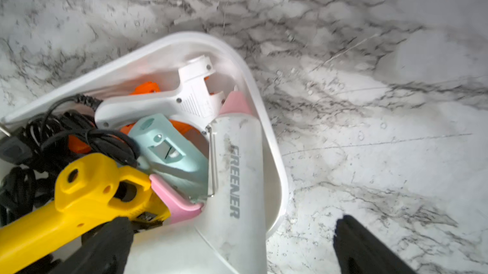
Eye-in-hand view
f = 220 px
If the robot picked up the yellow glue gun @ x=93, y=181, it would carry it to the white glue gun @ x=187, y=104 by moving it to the right in the frame.
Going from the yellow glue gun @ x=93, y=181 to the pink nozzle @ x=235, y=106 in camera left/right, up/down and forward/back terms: 89 mm to the right, 44 mm up and 30 mm forward.
